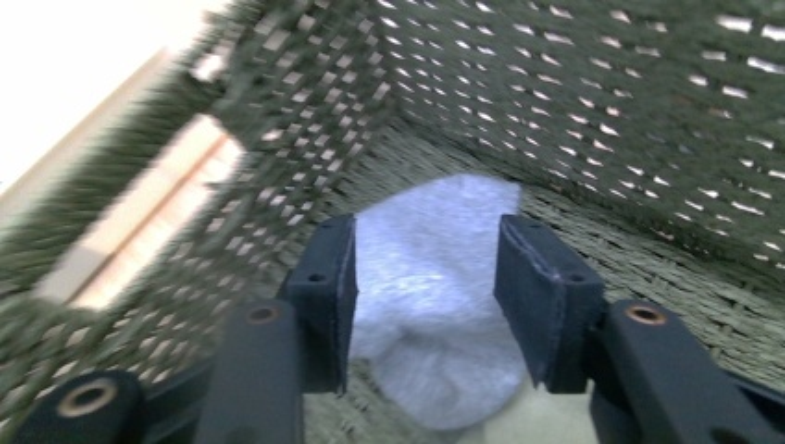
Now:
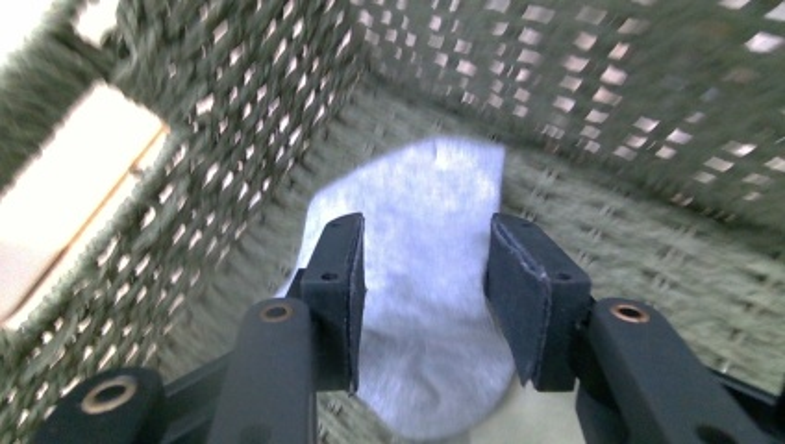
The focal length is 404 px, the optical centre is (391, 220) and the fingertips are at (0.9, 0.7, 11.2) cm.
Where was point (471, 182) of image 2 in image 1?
[492, 208]
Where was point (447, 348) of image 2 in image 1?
[466, 350]
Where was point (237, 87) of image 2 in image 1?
[294, 123]
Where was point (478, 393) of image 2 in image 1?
[495, 388]
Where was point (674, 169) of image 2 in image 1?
[660, 207]
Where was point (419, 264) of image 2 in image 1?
[452, 272]
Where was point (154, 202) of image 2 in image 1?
[220, 213]
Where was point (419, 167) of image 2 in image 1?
[447, 195]
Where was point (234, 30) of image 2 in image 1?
[301, 77]
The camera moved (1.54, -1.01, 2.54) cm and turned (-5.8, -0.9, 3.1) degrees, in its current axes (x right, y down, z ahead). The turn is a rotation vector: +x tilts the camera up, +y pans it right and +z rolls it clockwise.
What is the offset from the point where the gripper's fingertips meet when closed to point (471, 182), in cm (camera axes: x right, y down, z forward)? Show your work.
Same point in image 1: (492, 208)
Lens distortion: small
Without the rotation = (492, 208) rotated by (5.8, 0.9, -3.1) degrees = (498, 161)
Parallax in x = 498 - 471 = 27 px
Pixels from centre = 498 - 391 = 107 px
Depth = (focal length * move right - pixels from centre * move ahead) / parallax = (404 * 1.54 - 107 * 2.54) / 27 = (622.16 - 271.78) / 27 = 350.38 / 27 = 13.0 cm
Right of the camera = (x - centre x) * depth / focal length = (471 - 391) * 13.0 / 404 = 2.6 cm
Down from the camera = (y - centre y) * depth / focal length = (182 - 220) * 13.0 / 404 = -1.2 cm
From the fingertips = (right, down, depth) - fingertips = (2.6, -1.2, 13.0) - (0.9, 0.7, 11.2) = (1.7, -1.9, 1.8) cm
Between the fingers? no
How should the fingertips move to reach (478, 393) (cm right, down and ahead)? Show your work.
Same point in image 1: (495, 388)
Lens distortion: small
Without the rotation = (495, 388) rotated by (5.8, 0.9, -3.1) degrees = (506, 337)
Parallax in y = 337 - 393 = -56 px
Pixels from centre = 337 - 220 = 117 px
Depth = (focal length * move down - pixels from centre * move ahead) / parallax = (404 * (-1.01) - 117 * 2.54) / (-56) = (-408.04 - 297.18) / (-56) = -705.22 / (-56) = 12.6 cm
Right of the camera = (x - centre x) * depth / focal length = (478 - 391) * 12.6 / 404 = 2.7 cm
Down from the camera = (y - centre y) * depth / focal length = (393 - 220) * 12.6 / 404 = 5.4 cm
From the fingertips = (right, down, depth) - fingertips = (2.7, 5.4, 12.6) - (0.9, 0.7, 11.2) = (1.8, 4.7, 1.4) cm
Between the fingers? no
